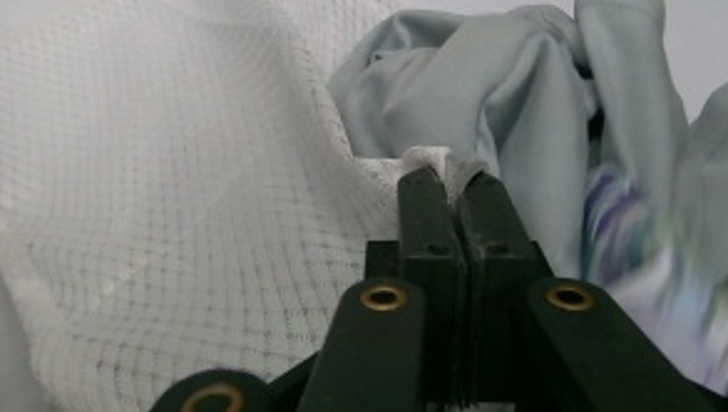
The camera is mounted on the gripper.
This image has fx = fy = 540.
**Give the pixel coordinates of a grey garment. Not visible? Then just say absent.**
510,95

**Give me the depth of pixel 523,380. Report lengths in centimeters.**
7.2 cm

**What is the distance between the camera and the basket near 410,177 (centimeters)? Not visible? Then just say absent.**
absent

